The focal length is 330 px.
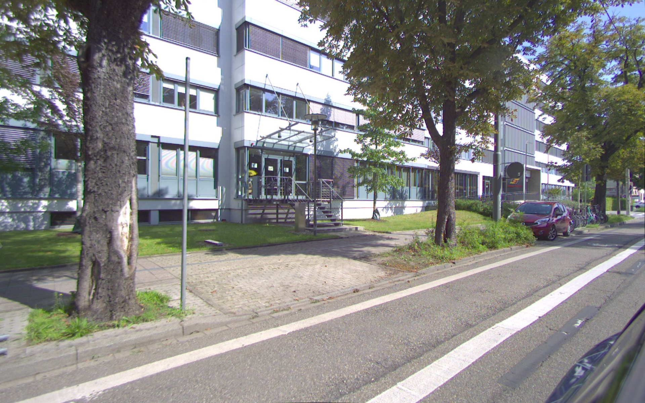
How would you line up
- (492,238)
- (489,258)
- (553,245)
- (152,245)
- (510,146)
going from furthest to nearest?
(510,146) > (553,245) > (492,238) > (152,245) > (489,258)

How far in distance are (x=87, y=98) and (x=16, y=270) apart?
485 centimetres

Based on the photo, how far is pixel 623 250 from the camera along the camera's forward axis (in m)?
9.96

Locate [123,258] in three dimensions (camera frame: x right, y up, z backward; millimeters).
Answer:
(-4555, -1365, -7820)

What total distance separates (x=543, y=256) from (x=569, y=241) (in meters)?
4.50

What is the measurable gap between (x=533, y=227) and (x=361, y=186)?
11237 millimetres

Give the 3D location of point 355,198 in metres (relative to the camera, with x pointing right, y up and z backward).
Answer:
(2.45, -0.08, -22.09)

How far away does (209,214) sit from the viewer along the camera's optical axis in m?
20.7

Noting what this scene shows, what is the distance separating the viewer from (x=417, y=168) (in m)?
26.9

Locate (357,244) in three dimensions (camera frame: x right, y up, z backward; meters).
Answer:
(1.25, -1.41, -10.47)

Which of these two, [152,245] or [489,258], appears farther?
[152,245]

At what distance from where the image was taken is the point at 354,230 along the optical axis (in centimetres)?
1450

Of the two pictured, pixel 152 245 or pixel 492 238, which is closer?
pixel 152 245

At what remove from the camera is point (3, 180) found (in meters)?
12.5

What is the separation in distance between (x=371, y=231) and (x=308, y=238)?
3818mm

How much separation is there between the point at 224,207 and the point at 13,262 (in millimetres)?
11313

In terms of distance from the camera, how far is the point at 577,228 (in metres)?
16.4

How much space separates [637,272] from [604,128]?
841 inches

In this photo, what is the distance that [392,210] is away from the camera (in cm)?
2473

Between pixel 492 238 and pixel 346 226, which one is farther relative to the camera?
pixel 346 226

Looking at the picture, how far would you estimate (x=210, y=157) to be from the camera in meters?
20.5

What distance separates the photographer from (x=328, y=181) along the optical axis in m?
20.7

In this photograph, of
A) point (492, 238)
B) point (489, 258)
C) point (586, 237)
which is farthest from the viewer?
point (586, 237)
